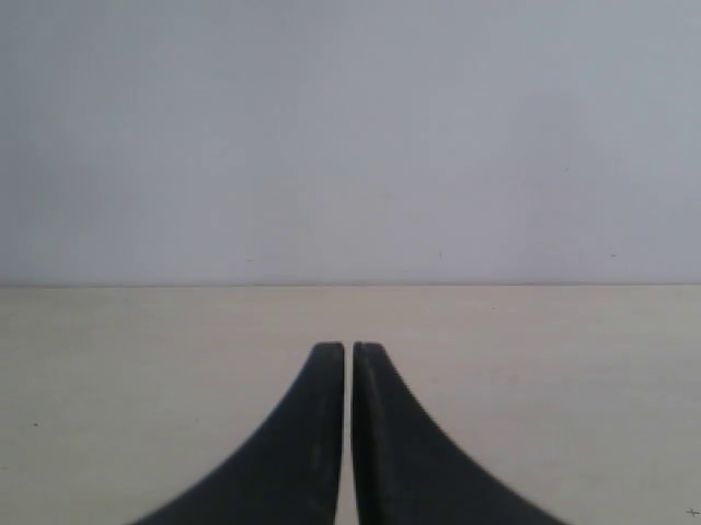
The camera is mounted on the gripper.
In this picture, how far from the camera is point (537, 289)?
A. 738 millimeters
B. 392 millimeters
A. 738 millimeters
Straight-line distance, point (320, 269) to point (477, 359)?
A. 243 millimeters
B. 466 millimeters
A. 243 millimeters
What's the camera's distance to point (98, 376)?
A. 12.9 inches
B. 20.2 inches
B. 20.2 inches
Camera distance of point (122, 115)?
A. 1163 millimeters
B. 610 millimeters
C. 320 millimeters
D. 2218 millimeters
B. 610 millimeters
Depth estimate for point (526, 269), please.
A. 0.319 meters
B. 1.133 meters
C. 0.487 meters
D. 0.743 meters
D. 0.743 meters
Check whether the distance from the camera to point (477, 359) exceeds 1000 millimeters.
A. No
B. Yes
A. No
